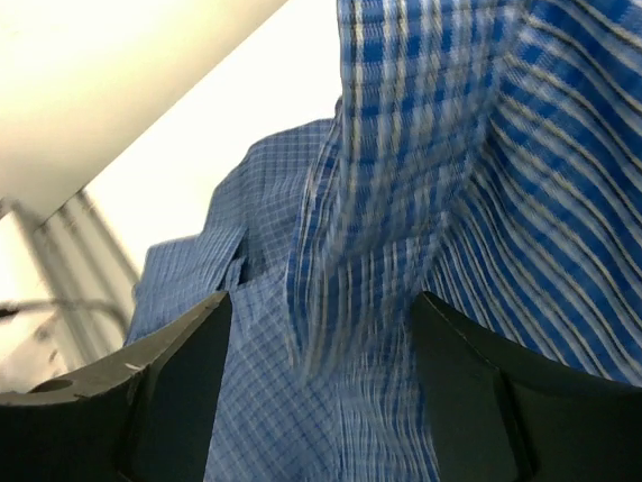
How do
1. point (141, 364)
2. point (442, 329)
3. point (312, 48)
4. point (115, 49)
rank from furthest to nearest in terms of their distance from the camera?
point (115, 49)
point (312, 48)
point (442, 329)
point (141, 364)

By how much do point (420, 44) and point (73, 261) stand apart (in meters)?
0.507

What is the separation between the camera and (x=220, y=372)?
0.441ft

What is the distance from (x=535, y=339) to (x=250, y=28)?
2.232ft

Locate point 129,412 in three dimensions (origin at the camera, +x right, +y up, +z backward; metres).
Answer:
(-0.032, -0.029, -0.073)

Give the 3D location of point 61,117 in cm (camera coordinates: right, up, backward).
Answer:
(-34.4, 16.3, -57.6)

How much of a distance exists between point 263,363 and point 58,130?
494 mm

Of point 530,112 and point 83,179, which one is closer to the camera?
point 530,112

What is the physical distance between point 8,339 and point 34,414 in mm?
477

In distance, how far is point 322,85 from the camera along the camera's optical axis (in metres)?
0.464

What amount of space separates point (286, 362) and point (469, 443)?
18.8 cm

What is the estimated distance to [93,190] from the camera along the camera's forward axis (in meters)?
0.520

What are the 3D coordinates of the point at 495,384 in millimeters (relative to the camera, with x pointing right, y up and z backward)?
(31, -25, -77)

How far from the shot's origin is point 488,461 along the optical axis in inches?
3.22

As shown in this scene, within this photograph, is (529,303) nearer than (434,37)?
No

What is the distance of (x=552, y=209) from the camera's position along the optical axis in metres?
0.110

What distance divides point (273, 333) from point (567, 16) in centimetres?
22.9

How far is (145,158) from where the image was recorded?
510 mm

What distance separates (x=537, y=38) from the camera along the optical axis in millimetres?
97

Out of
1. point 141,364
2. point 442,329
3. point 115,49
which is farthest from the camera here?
point 115,49

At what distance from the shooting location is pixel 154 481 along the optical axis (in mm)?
83

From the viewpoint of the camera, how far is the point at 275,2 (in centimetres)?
67.7
